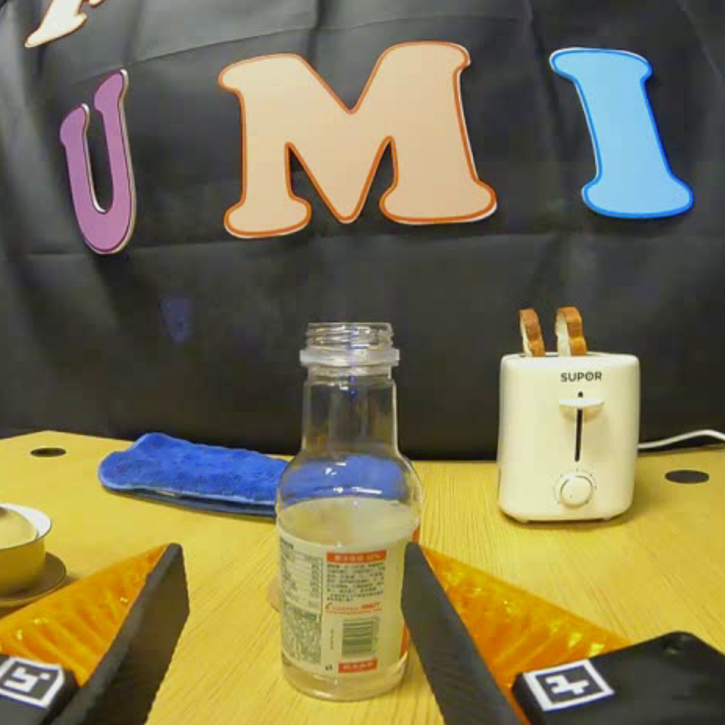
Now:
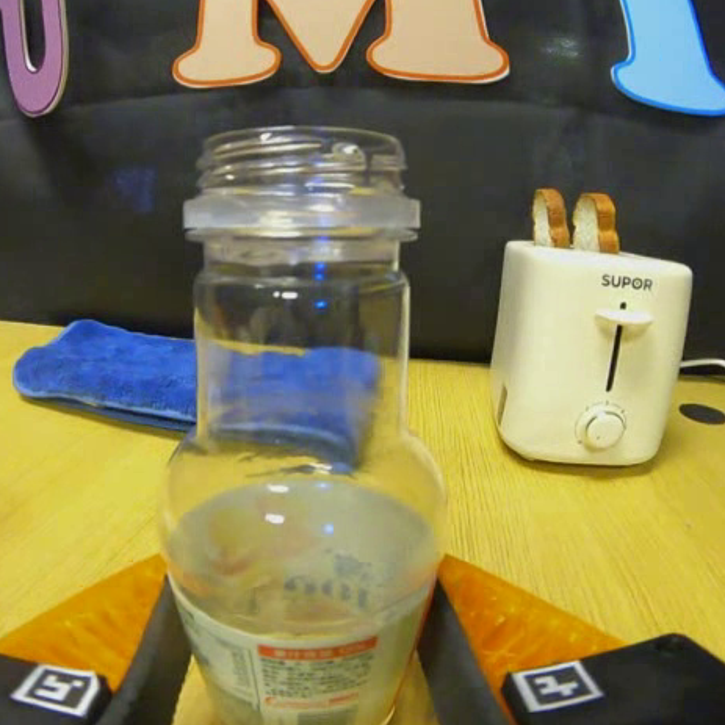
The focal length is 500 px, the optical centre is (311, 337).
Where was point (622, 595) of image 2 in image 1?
[589, 604]
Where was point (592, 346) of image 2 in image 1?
[561, 429]
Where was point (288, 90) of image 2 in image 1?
[319, 238]
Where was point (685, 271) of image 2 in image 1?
[632, 360]
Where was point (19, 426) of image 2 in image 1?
[108, 510]
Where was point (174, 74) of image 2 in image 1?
[225, 225]
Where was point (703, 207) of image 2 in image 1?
[671, 299]
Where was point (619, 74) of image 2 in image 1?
[589, 193]
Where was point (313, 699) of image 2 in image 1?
[350, 620]
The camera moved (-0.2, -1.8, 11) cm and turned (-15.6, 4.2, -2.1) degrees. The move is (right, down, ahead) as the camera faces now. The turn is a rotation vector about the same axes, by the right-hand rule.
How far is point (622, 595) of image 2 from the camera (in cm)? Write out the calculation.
Same point in image 1: (589, 604)
Lens distortion: too large to triangulate
Depth by eye ≈ 17.4 cm
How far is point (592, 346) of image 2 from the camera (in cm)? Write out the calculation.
Same point in image 1: (561, 429)
Lens distortion: too large to triangulate
Depth by eye ≈ 27.7 cm
